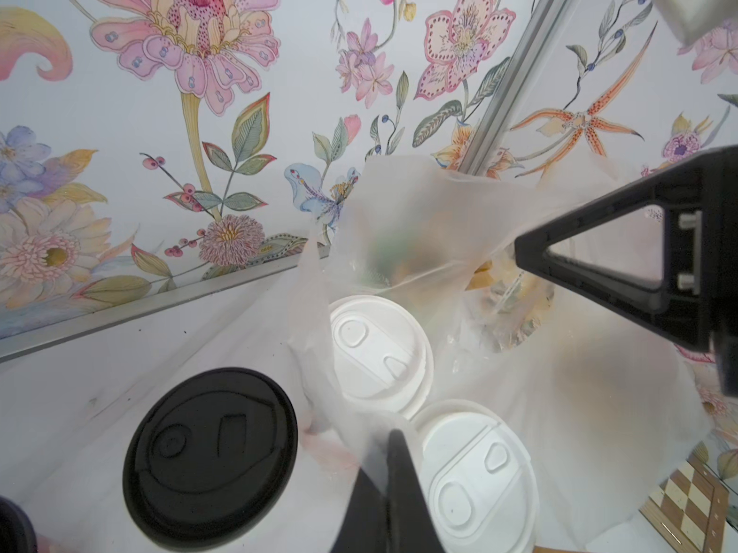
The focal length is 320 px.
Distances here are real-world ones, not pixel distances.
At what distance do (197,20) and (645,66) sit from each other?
0.547 meters

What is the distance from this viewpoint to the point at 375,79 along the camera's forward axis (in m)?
0.409

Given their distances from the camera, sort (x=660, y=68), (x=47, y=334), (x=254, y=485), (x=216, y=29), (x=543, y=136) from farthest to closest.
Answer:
(x=543, y=136) > (x=660, y=68) > (x=47, y=334) > (x=216, y=29) > (x=254, y=485)

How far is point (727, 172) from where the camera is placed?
0.091 metres

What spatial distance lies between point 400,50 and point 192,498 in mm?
460

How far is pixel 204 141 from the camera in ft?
1.163

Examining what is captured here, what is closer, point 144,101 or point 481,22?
point 144,101

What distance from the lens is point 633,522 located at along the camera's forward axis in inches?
15.12

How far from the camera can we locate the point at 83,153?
0.304 meters

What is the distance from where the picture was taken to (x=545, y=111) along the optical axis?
0.523m

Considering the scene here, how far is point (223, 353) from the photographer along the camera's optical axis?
39.5 centimetres

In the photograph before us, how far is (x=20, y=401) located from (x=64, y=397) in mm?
32

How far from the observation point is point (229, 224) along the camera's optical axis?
44.3 cm

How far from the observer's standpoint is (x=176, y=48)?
0.286 meters

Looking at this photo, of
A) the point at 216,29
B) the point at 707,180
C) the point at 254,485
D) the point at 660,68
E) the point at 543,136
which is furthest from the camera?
the point at 543,136

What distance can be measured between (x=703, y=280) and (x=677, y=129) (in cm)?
46.4

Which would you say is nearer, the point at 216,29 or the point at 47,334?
the point at 216,29

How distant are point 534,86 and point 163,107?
55.1 centimetres

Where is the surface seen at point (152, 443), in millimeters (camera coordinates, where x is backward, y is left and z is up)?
(-173, 112, -81)

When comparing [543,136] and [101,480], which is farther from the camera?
[543,136]

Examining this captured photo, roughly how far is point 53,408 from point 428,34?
0.569m

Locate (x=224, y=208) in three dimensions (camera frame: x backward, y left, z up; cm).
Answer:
(-42.3, 18.7, 8.3)

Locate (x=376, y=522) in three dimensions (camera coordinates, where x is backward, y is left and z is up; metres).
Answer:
(-0.064, -0.002, -0.046)
